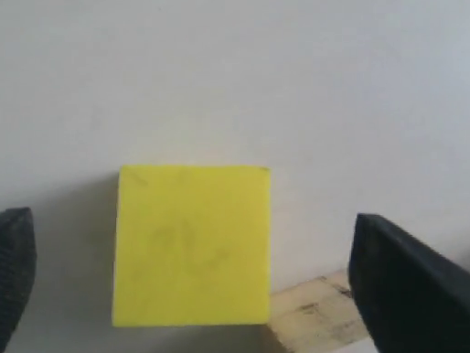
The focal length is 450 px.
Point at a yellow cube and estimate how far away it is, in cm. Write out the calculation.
Location: (192, 262)
Opposite edges: (190, 323), (192, 166)
Size in the image = √((192 - 190)² + (323 - 166)²) = 157 px
Physical size ≈ 5.8 cm
Depth = focal length × physical size / size in the image = 450 × 5.8 / 157 = 16.6 cm
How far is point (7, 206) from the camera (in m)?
0.225
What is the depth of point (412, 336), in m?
0.092
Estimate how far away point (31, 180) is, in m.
0.227
